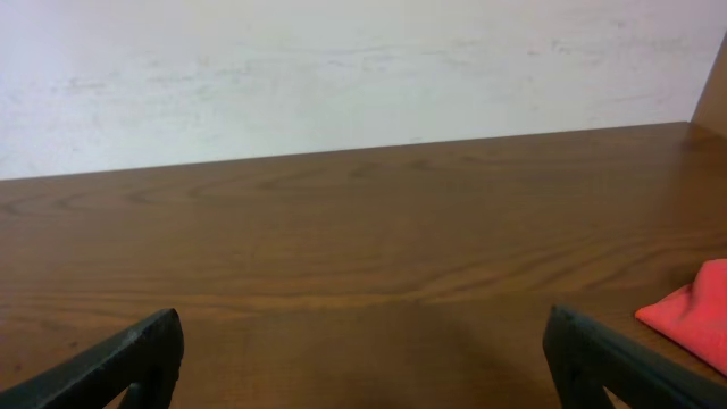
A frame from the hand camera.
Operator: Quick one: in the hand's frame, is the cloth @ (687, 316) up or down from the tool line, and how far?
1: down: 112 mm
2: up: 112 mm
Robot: 1: down: 112 mm
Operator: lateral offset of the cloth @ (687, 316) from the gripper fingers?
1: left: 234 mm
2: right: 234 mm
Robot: 2: right: 234 mm
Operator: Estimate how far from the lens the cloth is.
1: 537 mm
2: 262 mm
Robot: 2: 262 mm
